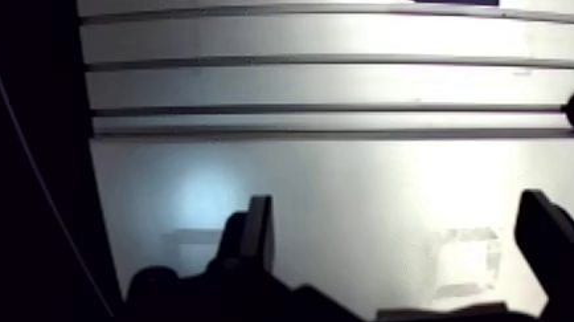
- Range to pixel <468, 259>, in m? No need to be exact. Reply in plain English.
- Seen from the camera, pixel <468, 259> lies at a depth of 0.56 meters.
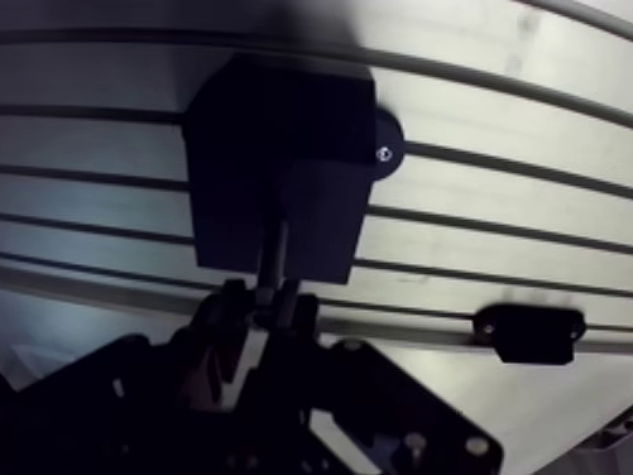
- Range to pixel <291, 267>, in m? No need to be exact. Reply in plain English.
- Seen from the camera, pixel <291, 267> lies at a depth of 0.23 meters.
